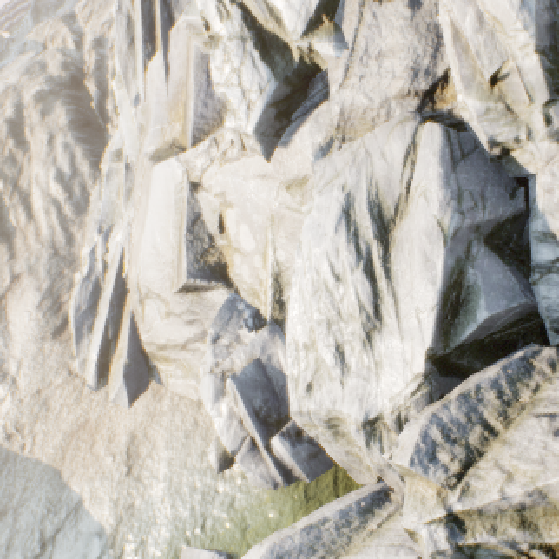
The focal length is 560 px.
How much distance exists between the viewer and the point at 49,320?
24.8 meters

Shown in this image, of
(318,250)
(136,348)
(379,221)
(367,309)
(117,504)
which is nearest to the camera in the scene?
(367,309)

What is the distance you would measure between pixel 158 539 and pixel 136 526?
120 cm

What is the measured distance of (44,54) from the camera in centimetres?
3992

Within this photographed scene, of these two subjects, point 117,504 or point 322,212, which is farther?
point 117,504

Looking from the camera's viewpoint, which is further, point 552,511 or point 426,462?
point 426,462

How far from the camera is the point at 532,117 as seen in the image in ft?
26.5

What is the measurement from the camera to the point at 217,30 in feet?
47.2

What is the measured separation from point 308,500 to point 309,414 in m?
2.54

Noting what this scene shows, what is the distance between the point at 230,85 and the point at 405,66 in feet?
16.6

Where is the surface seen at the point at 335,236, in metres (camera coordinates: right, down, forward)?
(1.15, -0.78, 10.70)

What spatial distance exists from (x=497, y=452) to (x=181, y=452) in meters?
11.2

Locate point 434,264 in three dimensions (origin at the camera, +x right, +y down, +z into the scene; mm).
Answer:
(2465, -216, 8481)

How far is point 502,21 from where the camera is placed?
7885 mm

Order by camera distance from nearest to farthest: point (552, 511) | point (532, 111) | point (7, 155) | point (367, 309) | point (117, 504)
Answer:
1. point (552, 511)
2. point (532, 111)
3. point (367, 309)
4. point (117, 504)
5. point (7, 155)

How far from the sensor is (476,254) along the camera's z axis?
27.6 feet

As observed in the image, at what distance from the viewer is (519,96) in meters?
8.14

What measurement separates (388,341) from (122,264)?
14792 mm

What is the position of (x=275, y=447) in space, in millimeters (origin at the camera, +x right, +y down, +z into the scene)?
(-39, 3900, 12675)

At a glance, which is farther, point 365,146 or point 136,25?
point 136,25

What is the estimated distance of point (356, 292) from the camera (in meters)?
9.85

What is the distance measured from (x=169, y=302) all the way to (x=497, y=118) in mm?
12117

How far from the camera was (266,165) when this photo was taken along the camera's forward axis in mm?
14361
